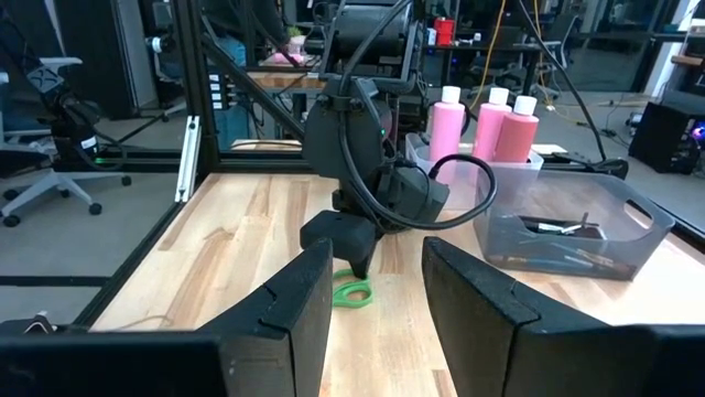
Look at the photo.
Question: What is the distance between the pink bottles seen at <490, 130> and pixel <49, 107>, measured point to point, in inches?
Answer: 28.7 inches

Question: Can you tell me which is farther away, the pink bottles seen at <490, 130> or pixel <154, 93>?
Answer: Pixel <154, 93>

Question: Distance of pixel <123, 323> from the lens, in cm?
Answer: 34.8 centimeters

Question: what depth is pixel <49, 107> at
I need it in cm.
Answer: 59.7 centimeters

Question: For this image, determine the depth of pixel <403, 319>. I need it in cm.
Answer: 36.4 centimeters

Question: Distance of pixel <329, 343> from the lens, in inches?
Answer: 13.2 inches

